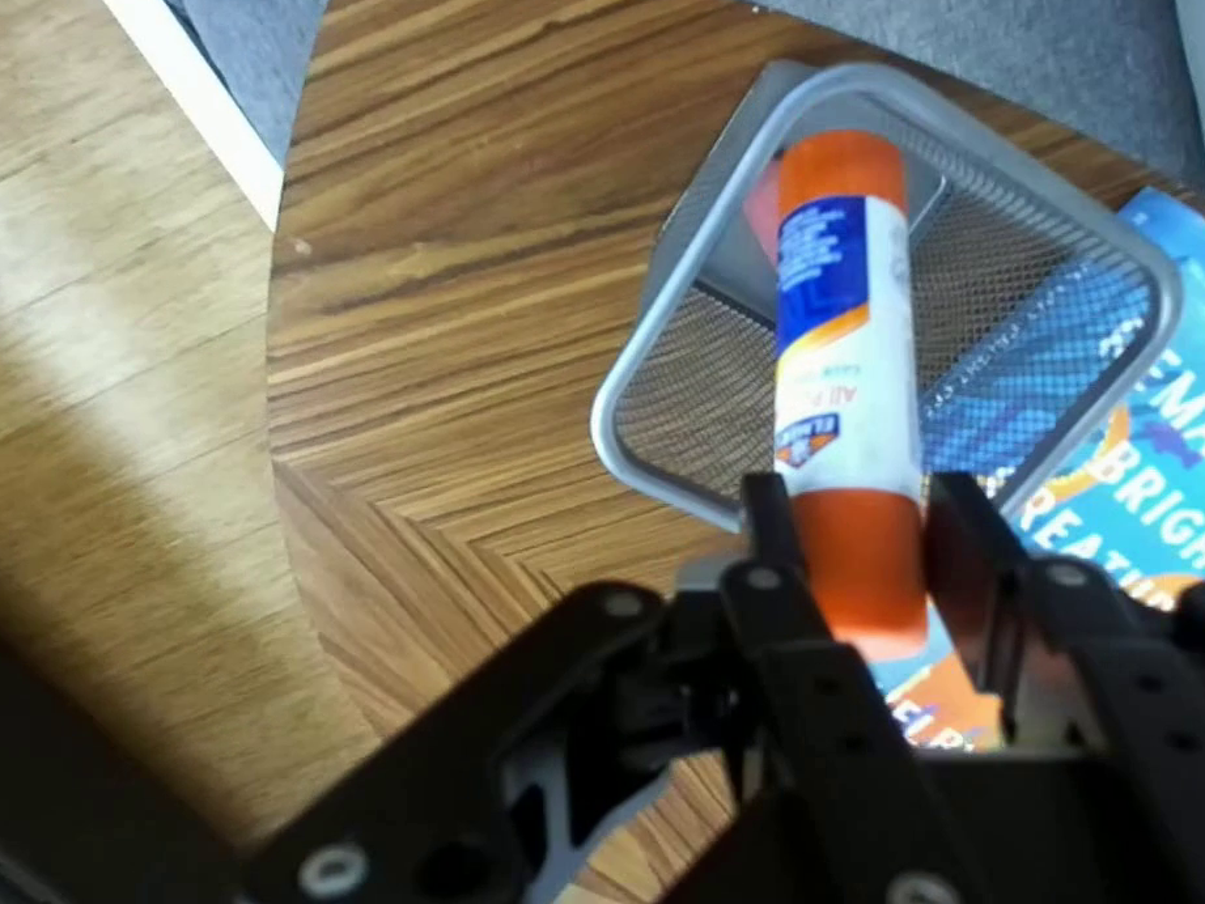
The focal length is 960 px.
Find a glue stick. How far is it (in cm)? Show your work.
Pixel: (844, 408)
Edges: (775, 398), (914, 392)
Span in pixels = √((914 - 775)² + (398 - 392)²) = 139 px
Physical span ≈ 2.7 cm
Distance = focal length · physical span / span in pixels = 960 · 2.7 / 139 = 18.6 cm
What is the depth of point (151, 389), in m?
1.303
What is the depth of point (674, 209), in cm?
28.0
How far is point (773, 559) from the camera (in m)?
0.134
